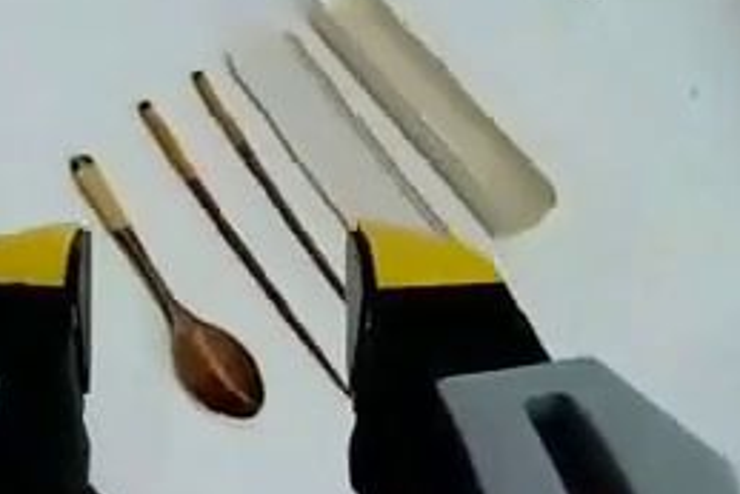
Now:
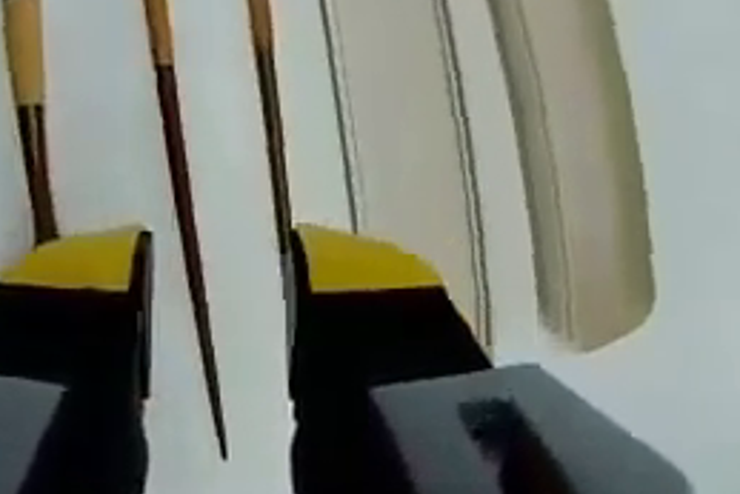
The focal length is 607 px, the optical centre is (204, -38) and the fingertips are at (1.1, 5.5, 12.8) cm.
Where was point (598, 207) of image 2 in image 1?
[485, 157]
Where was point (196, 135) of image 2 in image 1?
[234, 217]
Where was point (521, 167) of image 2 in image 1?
[426, 162]
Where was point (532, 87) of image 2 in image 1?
[410, 115]
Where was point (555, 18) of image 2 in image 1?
[404, 73]
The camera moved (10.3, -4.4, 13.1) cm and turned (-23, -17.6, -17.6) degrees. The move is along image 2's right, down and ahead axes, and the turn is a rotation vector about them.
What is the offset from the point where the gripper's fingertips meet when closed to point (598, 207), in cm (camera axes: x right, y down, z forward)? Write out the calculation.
Same point in image 1: (485, 157)
Lens distortion: large, but it mostly cancels out here
With the camera's turn undone = (485, 157) rotated by (23, 17.6, 17.6) degrees = (670, 36)
Disparity in y = 36 - 207 = -171 px
Pixels from centre = 36 - (-38) = 74 px
Depth = (focal length * move down - pixels from centre * move ahead) / disparity = (607 * (-4.4) - 74 * 13.1) / (-171) = (-2670.8 - 969.4) / (-171) = -3640.2 / (-171) = 21.3 cm
Right of the camera ≈ 17.6 cm
Down from the camera ≈ 11.0 cm
From the fingertips = (right, down, depth) - fingertips = (17.6, 11.0, 21.3) - (1.1, 5.5, 12.8) = (16.5, 5.5, 8.5) cm
Between the fingers? no
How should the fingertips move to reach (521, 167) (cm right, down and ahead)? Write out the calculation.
Same point in image 1: (426, 162)
Lens distortion: large, but it mostly cancels out here
With the camera's turn undone = (426, 162) rotated by (23, 17.6, 17.6) degrees = (599, 17)
Disparity in y = 17 - 167 = -150 px
Pixels from centre = 17 - (-38) = 55 px
Depth = (focal length * move down - pixels from centre * move ahead) / disparity = (607 * (-4.4) - 55 * 13.1) / (-150) = (-2670.8 - 720.5) / (-150) = -3391.3 / (-150) = 22.6 cm
Right of the camera ≈ 13.7 cm
Down from the camera ≈ 8.9 cm
From the fingertips = (right, down, depth) - fingertips = (13.7, 8.9, 22.6) - (1.1, 5.5, 12.8) = (12.6, 3.4, 9.8) cm
Between the fingers? no
